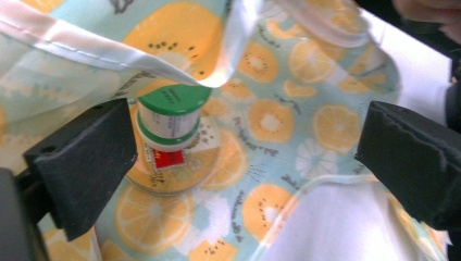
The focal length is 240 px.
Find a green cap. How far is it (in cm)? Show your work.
Location: (173, 100)
Endpoints: (142, 105), (209, 95)
Size in the image = √((209 − 142)² + (105 − 95)²) = 68 px
Physical size ≈ 3.4 cm
Depth = focal length × physical size / size in the image = 240 × 3.4 / 68 = 12.0 cm
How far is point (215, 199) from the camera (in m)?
0.17
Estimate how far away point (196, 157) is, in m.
0.16
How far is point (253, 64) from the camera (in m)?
0.23
